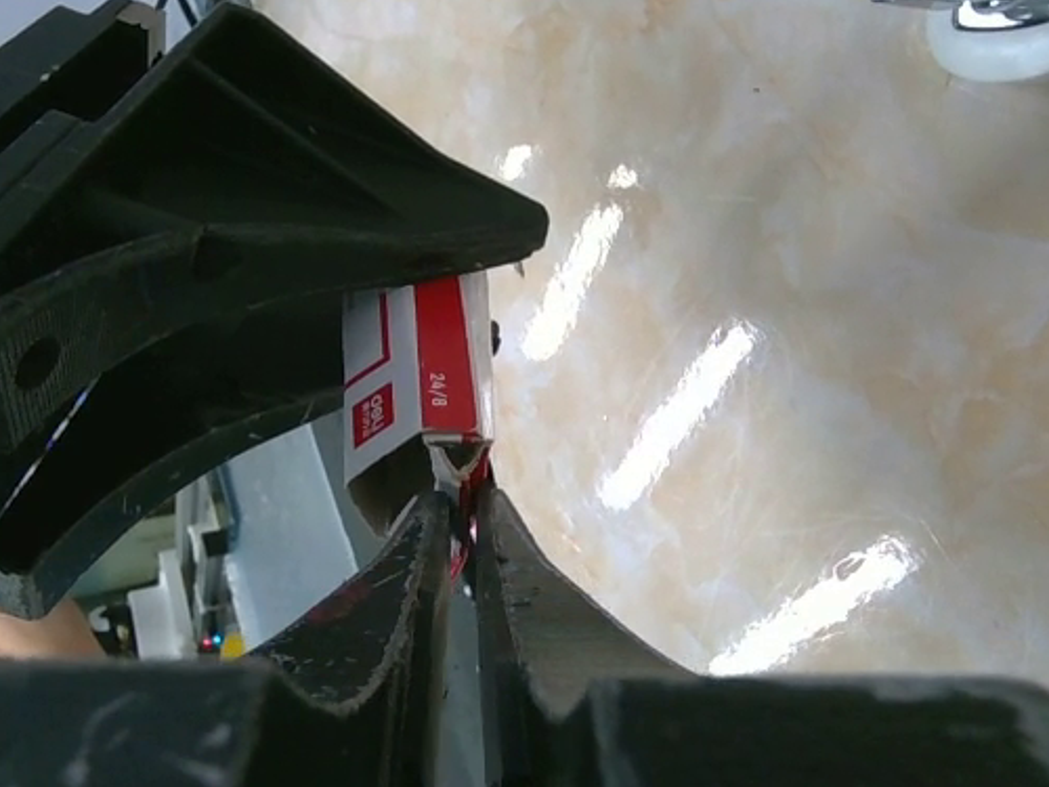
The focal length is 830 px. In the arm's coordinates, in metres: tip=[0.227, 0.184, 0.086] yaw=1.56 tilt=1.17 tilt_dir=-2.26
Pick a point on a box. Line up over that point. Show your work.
Box: at (416, 341)
Where the gripper would land: (768, 444)
Gap right in the picture ≈ -0.014 m
Gap up in the picture ≈ 0.028 m
Picture right, in the arm's axes = (cos(yaw), sin(yaw)) = (cos(1.56), sin(1.56)) = (0.011, 1.000)
Picture up, in the arm's axes = (-sin(yaw), cos(yaw)) = (-1.000, 0.011)
Move = gap right * picture right + gap up * picture up = -0.014 * (0.011, 1.000) + 0.028 * (-1.000, 0.011) = (-0.028, -0.014) m
Goal = tip + move = (0.227, 0.184) + (-0.028, -0.014) = (0.199, 0.170) m
Length of the move = sqrt((-0.028)^2 + (-0.014)^2) = 0.031 m
Lined up before moving (within 0.02 m)? 0.031 >= 0.02, so no
